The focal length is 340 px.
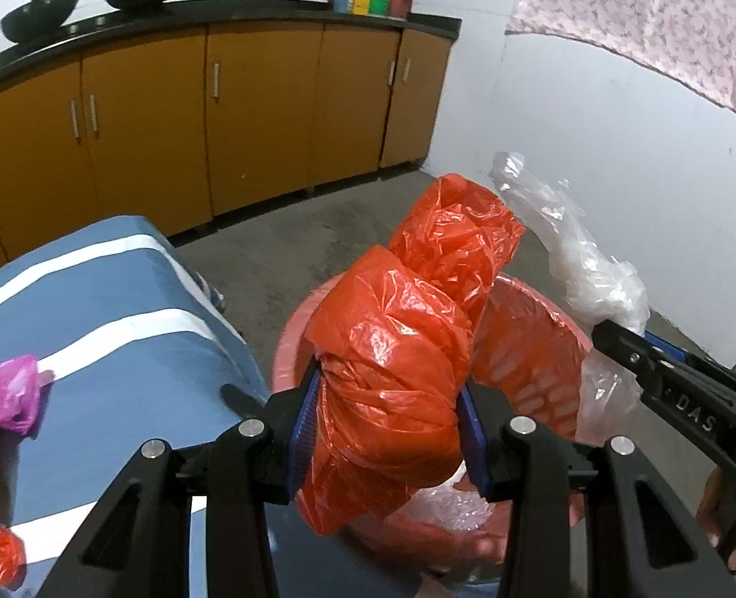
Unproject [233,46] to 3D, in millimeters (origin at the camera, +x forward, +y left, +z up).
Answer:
(745, 411, 724)

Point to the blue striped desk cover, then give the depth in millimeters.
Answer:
(112, 314), 225 millimeters

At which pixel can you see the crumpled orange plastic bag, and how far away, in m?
(396,387), 0.088 m

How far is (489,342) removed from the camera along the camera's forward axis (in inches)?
14.40

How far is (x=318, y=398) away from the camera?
10.0 cm

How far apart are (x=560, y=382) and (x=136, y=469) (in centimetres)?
34.1

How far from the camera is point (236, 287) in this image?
3.199ft

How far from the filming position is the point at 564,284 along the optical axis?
172mm

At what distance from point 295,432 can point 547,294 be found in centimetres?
122.6

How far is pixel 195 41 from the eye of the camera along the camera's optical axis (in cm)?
66.0

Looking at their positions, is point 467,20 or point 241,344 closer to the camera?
point 241,344

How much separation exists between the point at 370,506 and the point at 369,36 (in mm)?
1380

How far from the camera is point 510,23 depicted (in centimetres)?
102.7

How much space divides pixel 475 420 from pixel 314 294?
21.2 cm

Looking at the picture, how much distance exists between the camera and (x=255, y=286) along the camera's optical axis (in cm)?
99.0

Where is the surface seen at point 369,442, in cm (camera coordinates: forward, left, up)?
(8.8, 0.0, -3.9)

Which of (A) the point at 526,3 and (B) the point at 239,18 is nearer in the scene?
(B) the point at 239,18

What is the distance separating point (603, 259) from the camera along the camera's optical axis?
0.160 metres

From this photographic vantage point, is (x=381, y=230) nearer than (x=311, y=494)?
No
